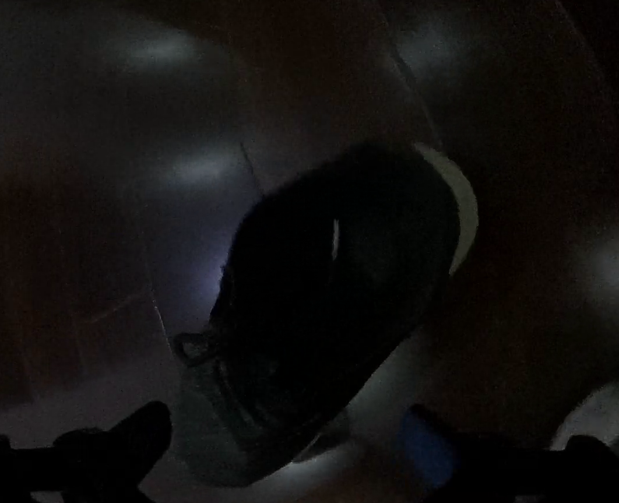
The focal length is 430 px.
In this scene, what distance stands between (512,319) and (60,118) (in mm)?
485

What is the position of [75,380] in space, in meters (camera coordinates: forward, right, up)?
(0.426, -0.262, -0.138)

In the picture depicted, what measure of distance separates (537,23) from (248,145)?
0.25 meters

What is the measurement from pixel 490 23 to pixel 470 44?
1.01 inches

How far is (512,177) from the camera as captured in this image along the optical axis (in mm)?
275

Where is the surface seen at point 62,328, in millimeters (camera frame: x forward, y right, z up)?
(429, -275, -79)

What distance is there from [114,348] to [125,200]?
14.7 cm

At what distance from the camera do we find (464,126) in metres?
0.28

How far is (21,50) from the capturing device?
462mm

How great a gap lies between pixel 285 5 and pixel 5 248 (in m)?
0.44

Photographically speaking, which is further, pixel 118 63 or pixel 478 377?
pixel 118 63

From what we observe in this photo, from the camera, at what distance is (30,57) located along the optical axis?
0.45 metres

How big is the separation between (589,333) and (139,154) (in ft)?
1.31

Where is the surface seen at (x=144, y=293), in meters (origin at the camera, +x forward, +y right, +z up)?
(0.382, -0.151, -0.036)

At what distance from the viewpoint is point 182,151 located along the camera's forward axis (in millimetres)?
363

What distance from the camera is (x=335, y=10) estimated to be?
1.030 ft

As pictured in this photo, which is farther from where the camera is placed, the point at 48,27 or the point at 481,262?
the point at 48,27

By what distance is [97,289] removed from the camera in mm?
406

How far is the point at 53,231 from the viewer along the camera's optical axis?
0.43 m

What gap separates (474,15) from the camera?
0.28 meters

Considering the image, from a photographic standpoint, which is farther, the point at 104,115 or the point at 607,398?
the point at 104,115
